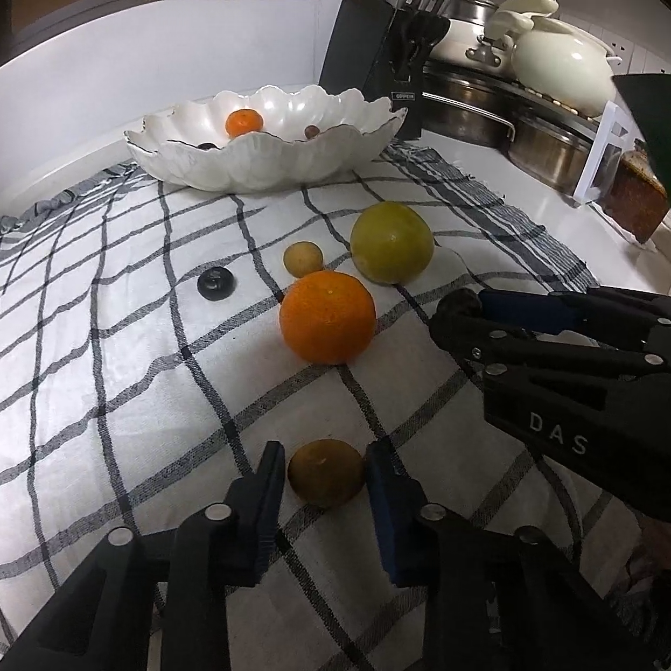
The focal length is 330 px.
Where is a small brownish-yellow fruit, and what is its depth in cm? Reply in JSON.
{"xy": [326, 473], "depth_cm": 10.8}
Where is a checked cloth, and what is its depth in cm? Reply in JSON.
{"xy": [60, 377], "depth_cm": 15.0}
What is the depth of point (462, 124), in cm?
38.5
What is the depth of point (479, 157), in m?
0.369
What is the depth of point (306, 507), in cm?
12.1
